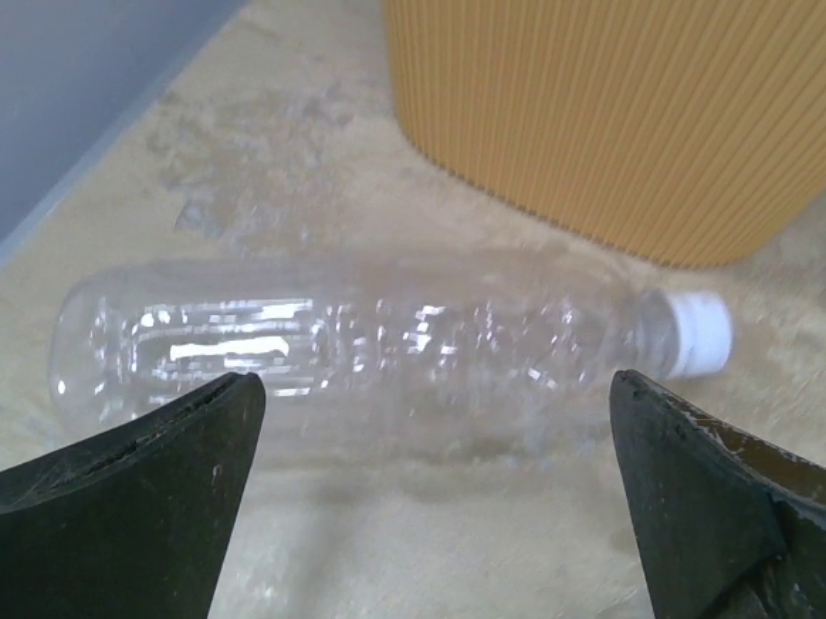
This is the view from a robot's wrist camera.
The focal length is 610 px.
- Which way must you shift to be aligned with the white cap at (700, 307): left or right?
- right
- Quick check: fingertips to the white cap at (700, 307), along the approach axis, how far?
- approximately 5.1 cm
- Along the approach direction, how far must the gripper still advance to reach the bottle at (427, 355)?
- approximately 2.9 cm
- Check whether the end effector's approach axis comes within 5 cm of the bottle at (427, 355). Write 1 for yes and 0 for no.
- 1
